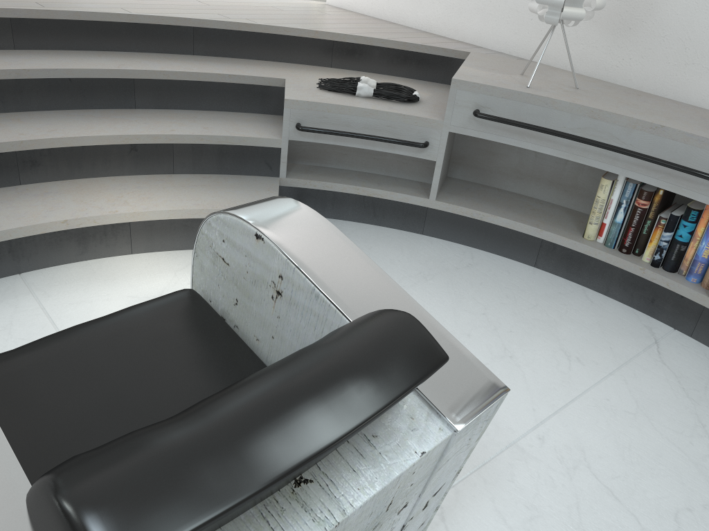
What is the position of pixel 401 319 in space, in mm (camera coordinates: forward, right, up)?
(865, 67, -102)

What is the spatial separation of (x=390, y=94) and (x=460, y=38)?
0.88 metres

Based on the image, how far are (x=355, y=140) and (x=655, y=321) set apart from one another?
1.37 m

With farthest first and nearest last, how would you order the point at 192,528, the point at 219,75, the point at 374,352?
the point at 219,75
the point at 374,352
the point at 192,528

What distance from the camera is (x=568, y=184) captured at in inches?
107

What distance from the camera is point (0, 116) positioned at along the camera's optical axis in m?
2.43

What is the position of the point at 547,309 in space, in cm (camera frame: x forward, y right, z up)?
(229, 72, -23)

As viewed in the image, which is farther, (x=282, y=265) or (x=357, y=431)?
(x=282, y=265)

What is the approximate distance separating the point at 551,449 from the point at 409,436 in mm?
915

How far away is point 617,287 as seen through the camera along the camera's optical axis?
7.85 ft

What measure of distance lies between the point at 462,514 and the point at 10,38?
2635mm

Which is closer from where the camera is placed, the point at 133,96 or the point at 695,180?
the point at 695,180

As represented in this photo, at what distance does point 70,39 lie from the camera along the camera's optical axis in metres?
2.79

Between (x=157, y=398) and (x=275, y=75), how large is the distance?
6.72ft

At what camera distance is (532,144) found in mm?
2396

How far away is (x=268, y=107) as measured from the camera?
9.40 ft

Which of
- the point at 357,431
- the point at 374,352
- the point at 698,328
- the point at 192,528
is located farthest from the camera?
the point at 698,328

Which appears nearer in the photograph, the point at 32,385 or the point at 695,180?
the point at 32,385

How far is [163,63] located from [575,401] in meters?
2.23

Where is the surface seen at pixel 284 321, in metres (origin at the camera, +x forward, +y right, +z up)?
(1.17, -0.13, -0.14)

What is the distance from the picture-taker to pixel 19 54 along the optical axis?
104 inches

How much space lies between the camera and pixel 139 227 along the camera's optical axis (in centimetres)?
226

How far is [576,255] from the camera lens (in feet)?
8.07
